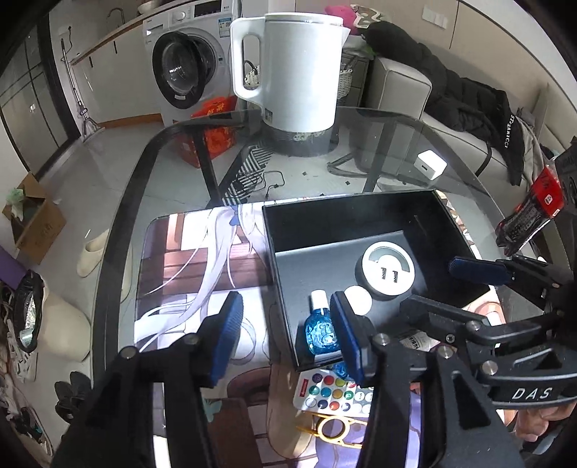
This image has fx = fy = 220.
The z-distance from the camera to the printed mat seen at (202, 274) is 0.21 m.
Between the white kettle seen at (296, 72) and the blue eye-drop bottle seen at (320, 329), the one that comes first in depth is the blue eye-drop bottle.
The distance from the white charger cube seen at (429, 167) to the spot at (408, 99) is 0.53 m.
From the viewpoint of this photo, the small white disc seen at (358, 301) is 0.19 m away.
The distance from the black open box seen at (346, 212) to the blue eye-drop bottle seen at (320, 329) is 0.10 m.
